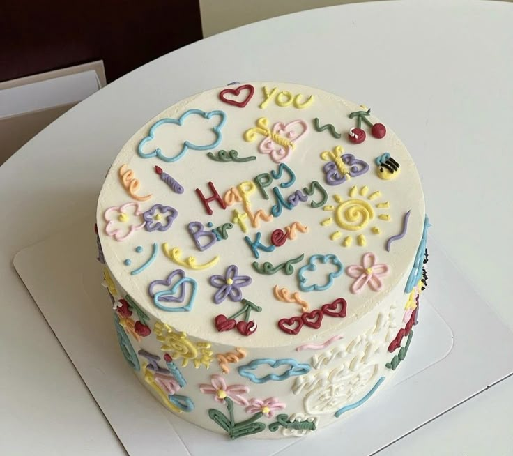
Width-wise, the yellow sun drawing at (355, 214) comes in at 32 millimeters.
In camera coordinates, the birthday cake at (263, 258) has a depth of 655 millimeters.
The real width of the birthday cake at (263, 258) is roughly 160 millimeters.
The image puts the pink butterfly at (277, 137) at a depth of 698 millimeters.
